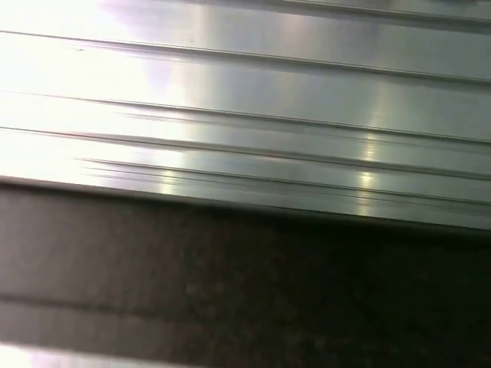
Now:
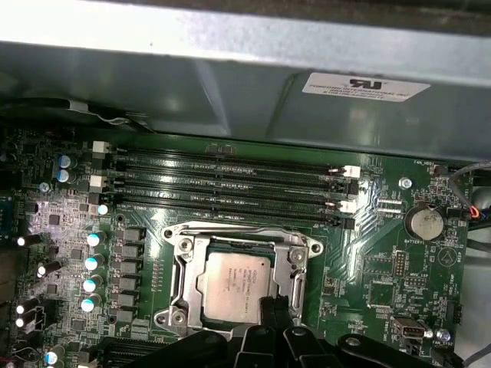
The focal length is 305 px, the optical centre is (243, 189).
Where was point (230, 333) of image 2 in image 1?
out of view
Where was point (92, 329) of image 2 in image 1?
out of view
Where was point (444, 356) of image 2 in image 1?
out of view
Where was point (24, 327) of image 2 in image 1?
out of view
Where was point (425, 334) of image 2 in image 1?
out of view
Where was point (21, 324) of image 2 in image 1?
out of view
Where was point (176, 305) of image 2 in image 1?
out of view
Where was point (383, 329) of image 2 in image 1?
out of view
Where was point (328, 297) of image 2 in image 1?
out of view
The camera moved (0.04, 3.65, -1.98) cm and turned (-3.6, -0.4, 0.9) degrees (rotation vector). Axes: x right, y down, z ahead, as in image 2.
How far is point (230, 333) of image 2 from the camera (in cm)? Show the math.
Match in image 1: out of view, so can't triangulate
Depth by eye ≈ 18.7 cm
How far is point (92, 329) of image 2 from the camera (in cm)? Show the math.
Match in image 1: out of view, so can't triangulate
Depth by eye ≈ 19.6 cm
